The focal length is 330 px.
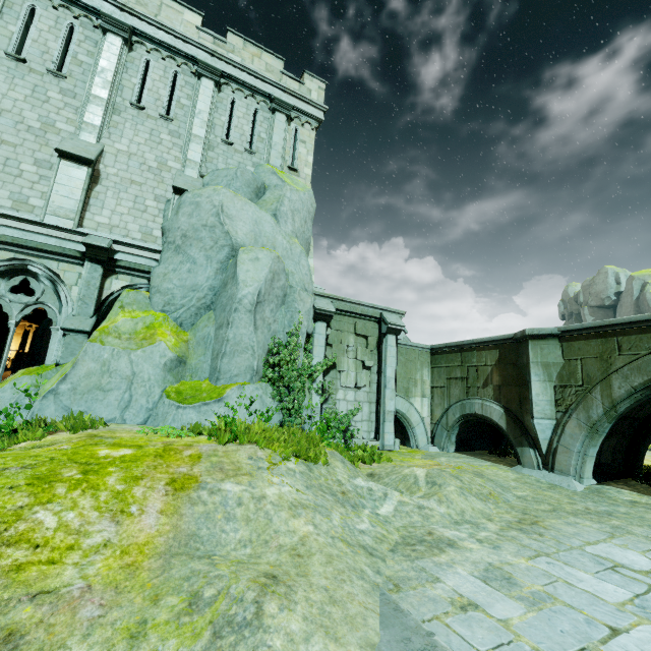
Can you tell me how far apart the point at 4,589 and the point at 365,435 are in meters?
11.7

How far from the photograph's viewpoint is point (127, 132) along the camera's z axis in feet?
37.7

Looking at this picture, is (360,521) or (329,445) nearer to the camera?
(360,521)

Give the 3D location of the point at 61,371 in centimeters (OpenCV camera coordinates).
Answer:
(-672, 118, 829)

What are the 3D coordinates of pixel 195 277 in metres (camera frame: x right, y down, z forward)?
(-4.06, -1.51, 10.20)

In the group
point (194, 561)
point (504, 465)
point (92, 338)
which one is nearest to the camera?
point (194, 561)

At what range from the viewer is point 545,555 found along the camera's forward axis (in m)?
5.00

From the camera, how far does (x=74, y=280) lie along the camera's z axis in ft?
32.4

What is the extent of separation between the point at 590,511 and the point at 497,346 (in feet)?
21.3

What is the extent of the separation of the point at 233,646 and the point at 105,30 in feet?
56.9

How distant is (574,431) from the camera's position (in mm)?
10086

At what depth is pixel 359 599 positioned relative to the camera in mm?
3375

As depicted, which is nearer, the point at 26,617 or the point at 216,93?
the point at 26,617

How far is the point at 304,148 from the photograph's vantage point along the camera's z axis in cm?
1504

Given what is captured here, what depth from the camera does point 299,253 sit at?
1210 cm

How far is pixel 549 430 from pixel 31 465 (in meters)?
13.1

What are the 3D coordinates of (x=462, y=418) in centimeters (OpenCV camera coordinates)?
(580, 395, 1380)

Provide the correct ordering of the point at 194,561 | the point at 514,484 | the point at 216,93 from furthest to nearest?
1. the point at 216,93
2. the point at 514,484
3. the point at 194,561

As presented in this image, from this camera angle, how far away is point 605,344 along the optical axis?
9852mm

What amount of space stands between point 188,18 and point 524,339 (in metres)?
18.2

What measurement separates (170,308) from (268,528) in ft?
25.4

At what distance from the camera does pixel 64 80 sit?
35.8 ft
